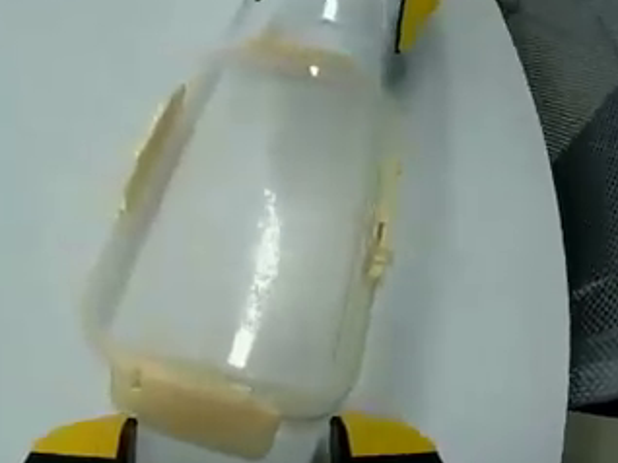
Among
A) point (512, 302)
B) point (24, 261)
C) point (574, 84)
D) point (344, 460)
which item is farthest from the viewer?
point (574, 84)

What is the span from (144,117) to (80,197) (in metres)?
0.06

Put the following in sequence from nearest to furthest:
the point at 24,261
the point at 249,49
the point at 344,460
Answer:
the point at 344,460, the point at 24,261, the point at 249,49

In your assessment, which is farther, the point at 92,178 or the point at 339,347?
the point at 92,178

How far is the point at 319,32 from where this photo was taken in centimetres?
24.5

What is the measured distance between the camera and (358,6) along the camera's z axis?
266 mm

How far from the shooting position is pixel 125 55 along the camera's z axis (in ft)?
0.72

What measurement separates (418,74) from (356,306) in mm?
153

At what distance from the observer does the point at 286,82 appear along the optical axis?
219 mm

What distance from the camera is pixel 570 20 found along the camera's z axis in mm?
268

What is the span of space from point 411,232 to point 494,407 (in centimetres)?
8.8

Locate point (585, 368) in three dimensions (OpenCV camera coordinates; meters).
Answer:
(0.153, 0.073, 0.178)

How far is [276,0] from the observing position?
258mm

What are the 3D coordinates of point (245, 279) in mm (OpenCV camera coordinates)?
(-25, 19, 166)

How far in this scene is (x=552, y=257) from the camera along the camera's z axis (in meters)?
0.19

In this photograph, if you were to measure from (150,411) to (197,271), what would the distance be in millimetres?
60

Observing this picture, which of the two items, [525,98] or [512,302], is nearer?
[512,302]

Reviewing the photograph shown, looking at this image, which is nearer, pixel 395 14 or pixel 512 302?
pixel 512 302

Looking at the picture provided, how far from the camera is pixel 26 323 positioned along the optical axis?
0.468 feet

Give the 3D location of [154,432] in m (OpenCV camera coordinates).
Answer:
(-0.055, 0.076, 0.133)

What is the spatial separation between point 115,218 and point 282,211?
0.247 ft

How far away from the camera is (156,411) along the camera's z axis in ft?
0.45

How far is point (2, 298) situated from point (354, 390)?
157mm
